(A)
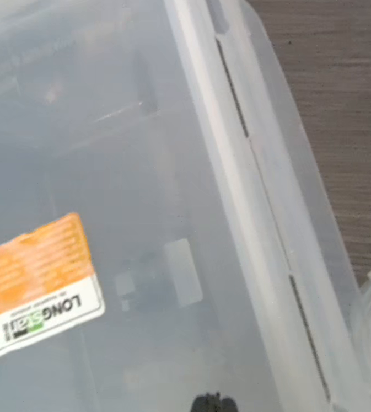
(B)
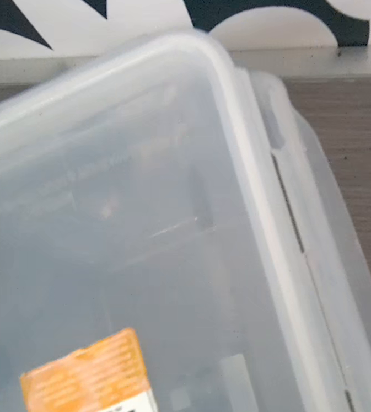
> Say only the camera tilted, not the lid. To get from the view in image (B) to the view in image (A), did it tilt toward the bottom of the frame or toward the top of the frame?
toward the bottom of the frame
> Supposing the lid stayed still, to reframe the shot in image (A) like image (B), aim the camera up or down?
up
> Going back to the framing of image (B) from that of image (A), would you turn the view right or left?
left
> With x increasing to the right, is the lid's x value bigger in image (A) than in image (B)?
no
